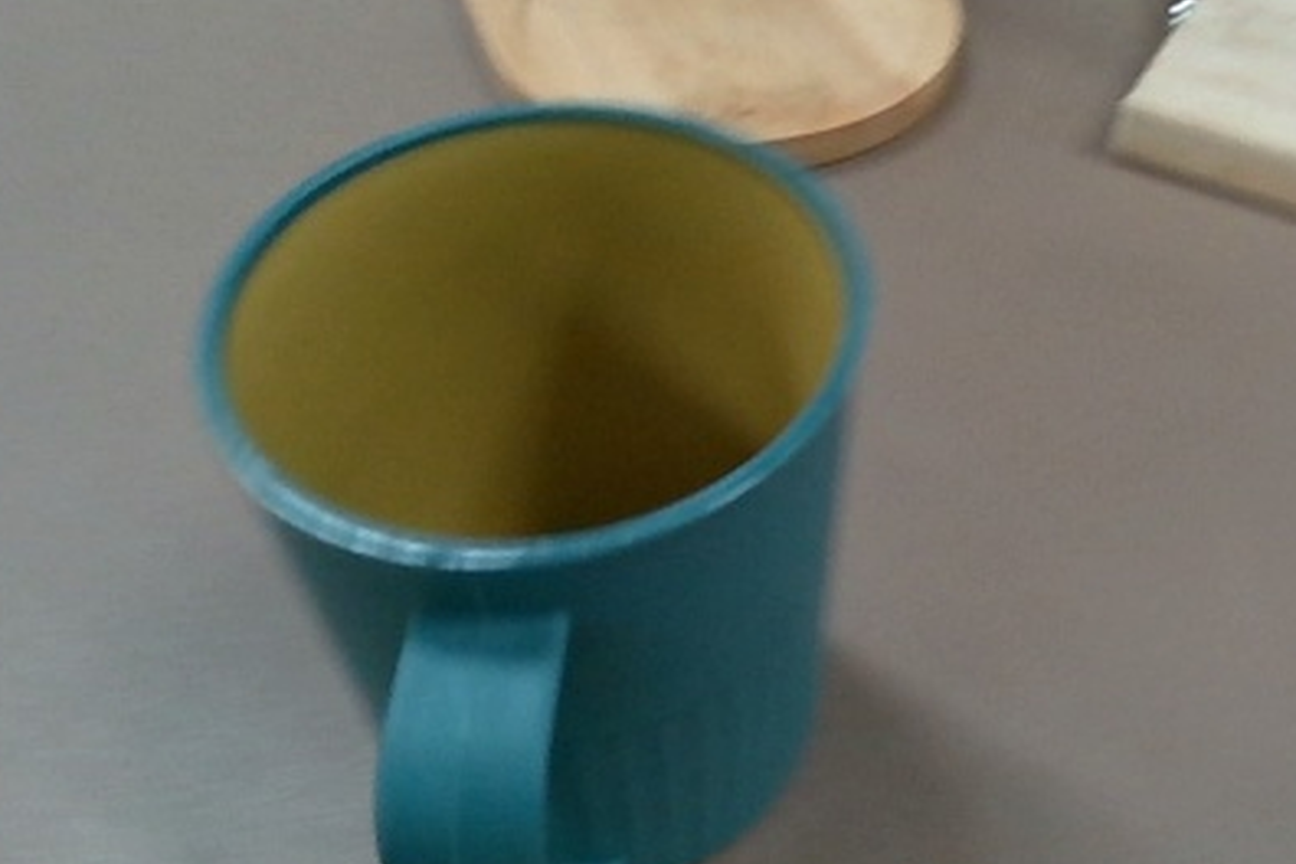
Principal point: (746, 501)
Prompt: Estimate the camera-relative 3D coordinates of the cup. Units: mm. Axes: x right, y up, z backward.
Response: (-36, 23, -207)

